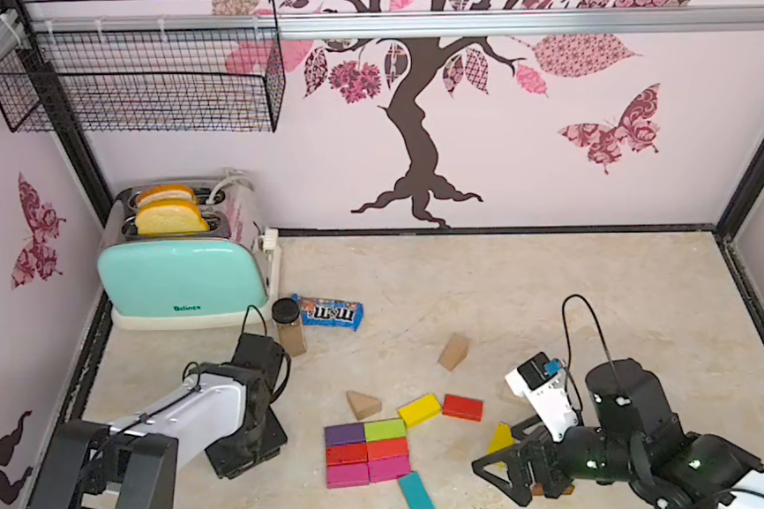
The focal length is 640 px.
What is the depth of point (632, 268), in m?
1.180
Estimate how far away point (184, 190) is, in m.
1.015
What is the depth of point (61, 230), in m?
1.072
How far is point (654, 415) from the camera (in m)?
0.611
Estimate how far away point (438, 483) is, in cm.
91.5
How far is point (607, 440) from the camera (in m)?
0.664
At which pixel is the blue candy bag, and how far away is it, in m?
(320, 311), 1.100 m
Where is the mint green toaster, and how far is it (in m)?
(183, 250), 0.970 m
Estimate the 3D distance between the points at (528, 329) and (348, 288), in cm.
32.6
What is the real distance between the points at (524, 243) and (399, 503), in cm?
56.0
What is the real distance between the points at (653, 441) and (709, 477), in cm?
5.7
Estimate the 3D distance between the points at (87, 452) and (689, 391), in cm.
87.2
